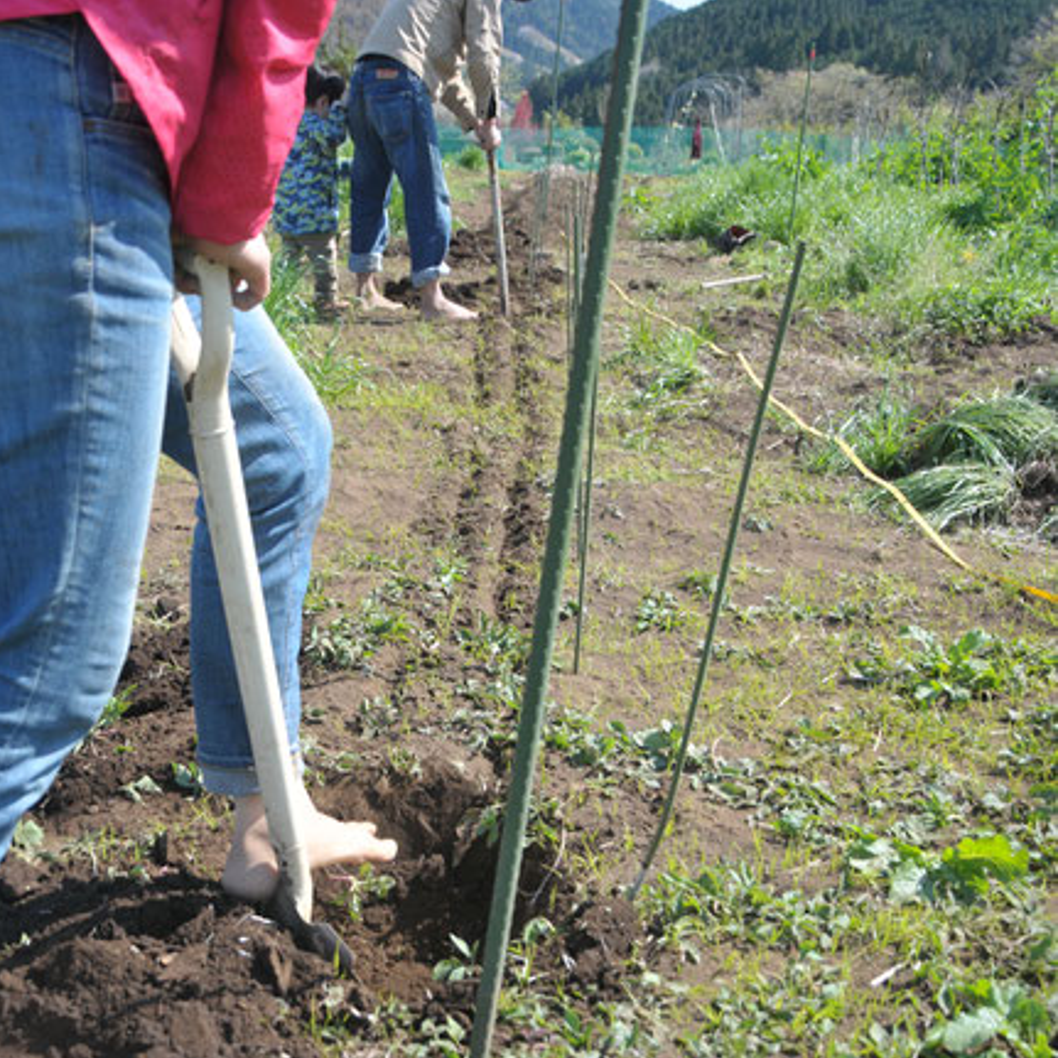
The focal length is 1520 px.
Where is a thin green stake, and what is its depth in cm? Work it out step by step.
Location: (720, 578)
Opposite edges: (632, 897), (803, 244)
Apparent size = sqrt((803 - 632)**2 + (897 - 244)**2) = 675 px
True size ~ 99.5 cm
Distance from the camera = focal length * true size / apparent size = 1520 * 99.5 / 675 = 224.1 cm
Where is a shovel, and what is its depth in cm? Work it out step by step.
Location: (246, 595)
Opposite edges: (197, 256), (305, 948)
Apparent size = sqrt((305 - 197)**2 + (948 - 256)**2) = 700 px
True size ~ 89.0 cm
Distance from the camera = focal length * true size / apparent size = 1520 * 89.0 / 700 = 193.3 cm
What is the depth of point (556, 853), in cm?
236.6
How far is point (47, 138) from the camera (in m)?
1.587
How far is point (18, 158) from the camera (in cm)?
158.3
